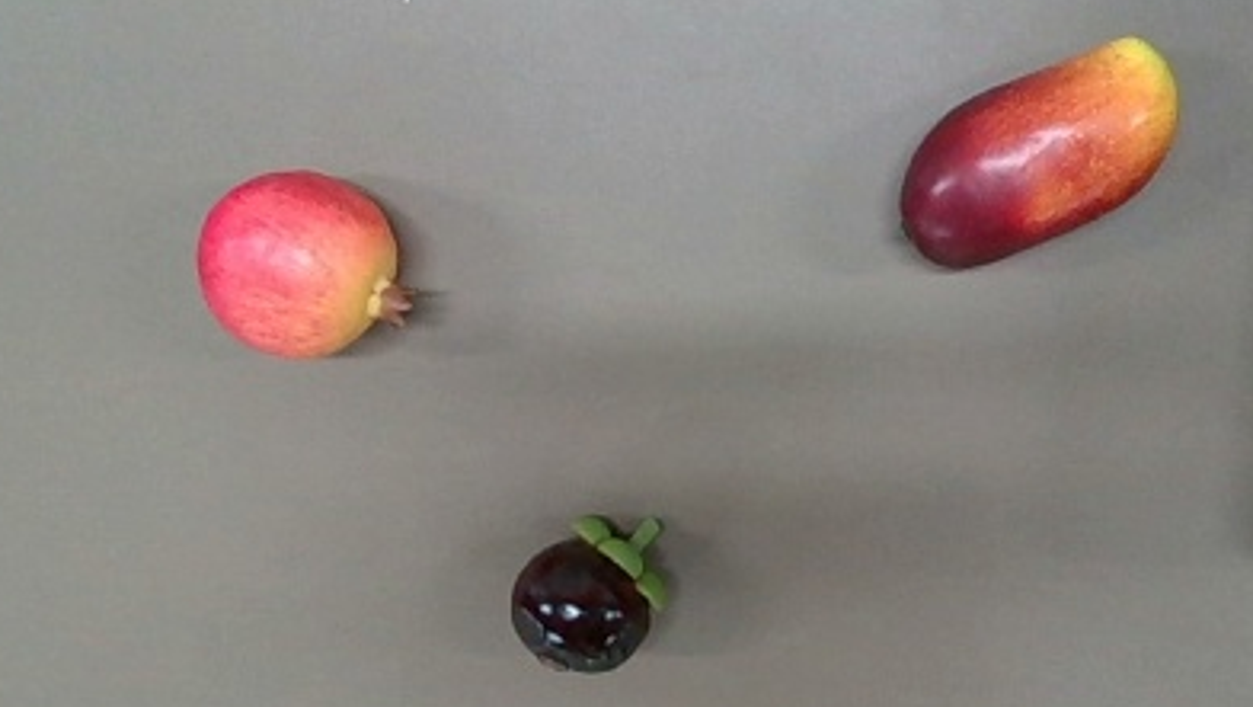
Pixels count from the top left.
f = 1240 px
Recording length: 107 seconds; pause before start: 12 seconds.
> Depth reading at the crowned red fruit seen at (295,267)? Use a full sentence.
In camera coordinates, the crowned red fruit seen at (295,267) has a depth of 48cm.
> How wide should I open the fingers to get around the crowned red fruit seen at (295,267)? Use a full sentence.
The crowned red fruit seen at (295,267) is roughly 8cm across.
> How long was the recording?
107 seconds
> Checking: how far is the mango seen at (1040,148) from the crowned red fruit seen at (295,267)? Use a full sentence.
The 3D distance between the mango seen at (1040,148) and the crowned red fruit seen at (295,267) comes to 29cm.
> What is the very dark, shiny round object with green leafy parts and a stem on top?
It is a mangosteen, possibly a model one.
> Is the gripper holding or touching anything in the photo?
No, nothing in view is being held or touched by a gripper.
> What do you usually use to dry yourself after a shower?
A towel
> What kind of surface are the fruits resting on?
They are resting on a plain grey surface.
